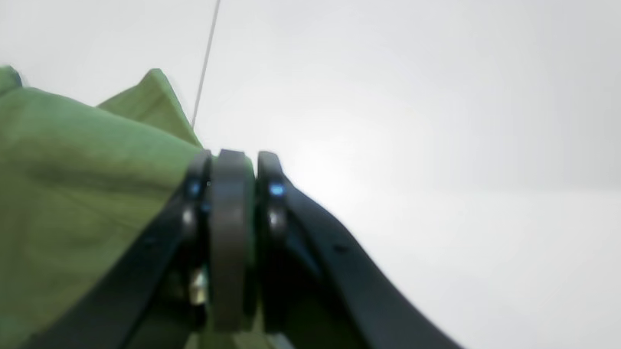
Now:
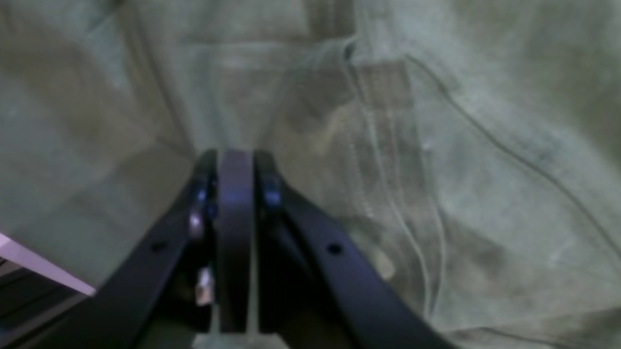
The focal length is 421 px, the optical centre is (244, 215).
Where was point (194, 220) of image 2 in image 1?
on the gripper
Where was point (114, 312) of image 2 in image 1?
on the gripper
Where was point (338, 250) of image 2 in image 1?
on the gripper
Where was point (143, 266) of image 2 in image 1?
on the gripper
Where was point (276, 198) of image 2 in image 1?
on the gripper
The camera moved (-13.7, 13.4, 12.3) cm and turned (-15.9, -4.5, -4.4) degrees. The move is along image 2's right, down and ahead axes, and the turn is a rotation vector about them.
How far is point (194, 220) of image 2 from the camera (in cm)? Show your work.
In image 1: it moves with the camera, so can't triangulate
Estimated depth ≈ 9.1 cm
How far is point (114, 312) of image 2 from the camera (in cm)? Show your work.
In image 1: it moves with the camera, so can't triangulate
Estimated depth ≈ 6.7 cm
